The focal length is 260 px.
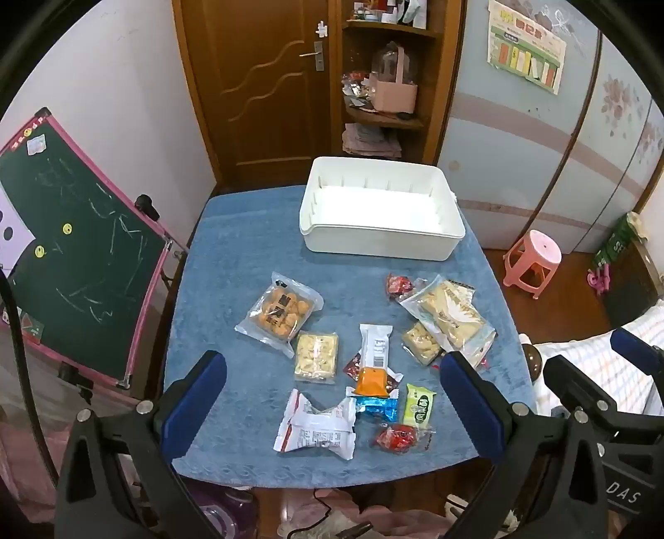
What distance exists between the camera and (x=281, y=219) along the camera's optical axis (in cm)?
56.5

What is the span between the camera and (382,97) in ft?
2.663

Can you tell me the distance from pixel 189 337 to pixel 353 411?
1.024 feet

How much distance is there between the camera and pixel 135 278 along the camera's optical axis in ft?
1.849

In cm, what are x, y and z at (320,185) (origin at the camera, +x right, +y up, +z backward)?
(-2.5, 23.7, -60.4)

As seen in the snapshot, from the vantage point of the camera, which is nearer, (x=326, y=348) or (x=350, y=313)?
(x=326, y=348)

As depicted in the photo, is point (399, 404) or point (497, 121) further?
point (497, 121)

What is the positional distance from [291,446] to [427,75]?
44.11 inches

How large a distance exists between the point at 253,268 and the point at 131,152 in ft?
2.883

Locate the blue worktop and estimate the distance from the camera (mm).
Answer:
(240, 248), 520 mm

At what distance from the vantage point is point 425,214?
1.866ft

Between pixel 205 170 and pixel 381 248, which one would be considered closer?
pixel 381 248

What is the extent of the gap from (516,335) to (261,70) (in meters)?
1.588

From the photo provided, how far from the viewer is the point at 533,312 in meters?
1.117

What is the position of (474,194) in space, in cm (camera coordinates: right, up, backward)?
(69.1, 41.4, -103.1)

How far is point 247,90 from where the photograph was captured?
1.104 m

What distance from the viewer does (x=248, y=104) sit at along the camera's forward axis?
1.184 m

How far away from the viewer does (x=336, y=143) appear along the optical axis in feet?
4.721
